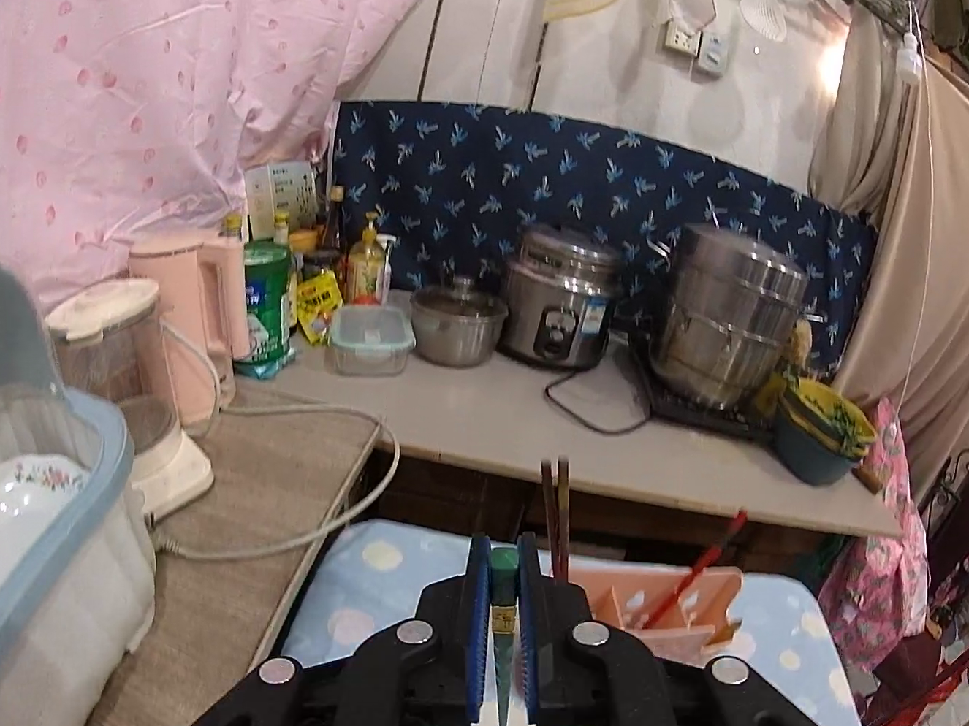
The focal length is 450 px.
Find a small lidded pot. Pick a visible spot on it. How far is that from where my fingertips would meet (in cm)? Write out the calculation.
Where the fingertips would meet: pixel (503, 544), depth: about 13.1 cm
Small lidded pot: pixel (458, 323), depth: about 79.0 cm
Forward = object depth - fingertip depth = 79.0 - 13.1 = 65.9 cm
Right of the fingertips: about -8.1 cm
Down from the fingertips: about -22.0 cm
Distance = sqrt(forward^2 + right^2 + down^2) = sqrt(65.9^2 + (-8.1)^2 + (-22.0)^2) = 69.9 cm
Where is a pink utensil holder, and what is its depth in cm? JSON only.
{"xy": [650, 600], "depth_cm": 38.0}
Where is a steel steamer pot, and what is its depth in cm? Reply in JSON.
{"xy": [728, 316], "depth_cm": 70.5}
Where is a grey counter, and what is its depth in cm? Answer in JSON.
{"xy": [502, 415], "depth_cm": 73.8}
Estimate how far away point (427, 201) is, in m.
1.008
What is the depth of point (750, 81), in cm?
80.1
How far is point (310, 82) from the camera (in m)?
0.669
